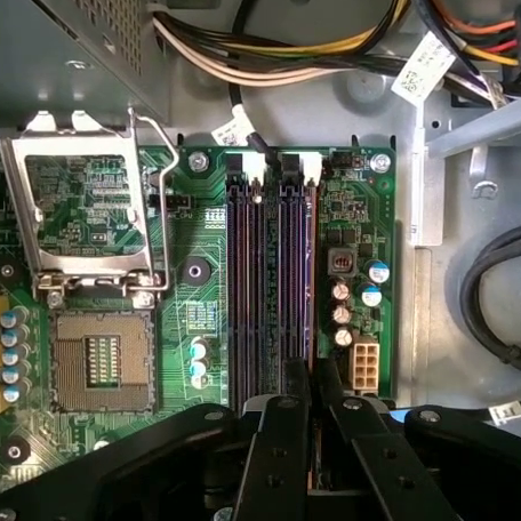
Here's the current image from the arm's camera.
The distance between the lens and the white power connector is 174 millimetres.
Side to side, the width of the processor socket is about 41 millimetres.
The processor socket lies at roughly 182 millimetres from the camera.
